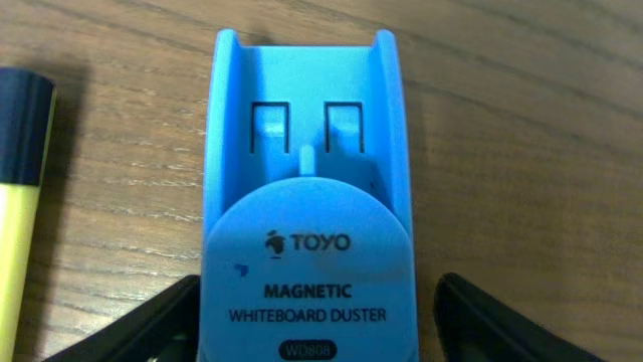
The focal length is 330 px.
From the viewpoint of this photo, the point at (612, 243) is 11.0 cm away.
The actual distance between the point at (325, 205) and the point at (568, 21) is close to 12.1 cm.
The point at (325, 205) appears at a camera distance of 7.8 cm.
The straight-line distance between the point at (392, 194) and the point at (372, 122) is 2.5 cm.
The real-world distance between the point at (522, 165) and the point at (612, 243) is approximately 3.9 cm.
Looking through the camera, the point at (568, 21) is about 12.1 cm away.
